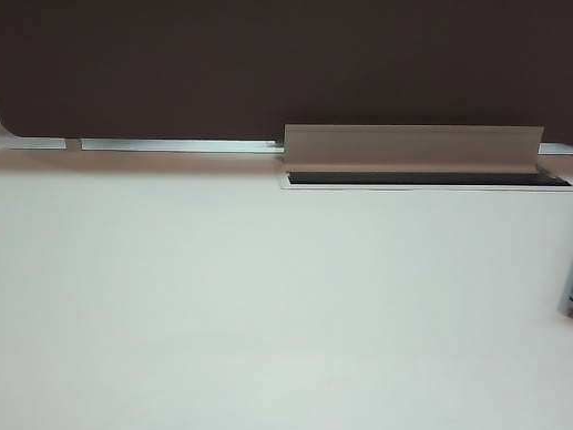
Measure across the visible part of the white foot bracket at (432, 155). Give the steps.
True size ≈ 37.6 cm
Edges: (283, 154), (538, 156)
Apparent size = sqrt((538 - 283)^2 + (156 - 154)^2) = 255 px
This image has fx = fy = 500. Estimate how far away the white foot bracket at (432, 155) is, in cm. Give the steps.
Depth = focal length * true size / apparent size = 500 * 37.6 / 255 = 73.7 cm
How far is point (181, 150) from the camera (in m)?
0.797
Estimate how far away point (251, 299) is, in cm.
42.4
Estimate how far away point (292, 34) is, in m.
0.682
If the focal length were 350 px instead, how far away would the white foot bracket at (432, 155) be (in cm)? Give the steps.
Depth = focal length * true size / apparent size = 350 * 37.6 / 255 = 51.6 cm
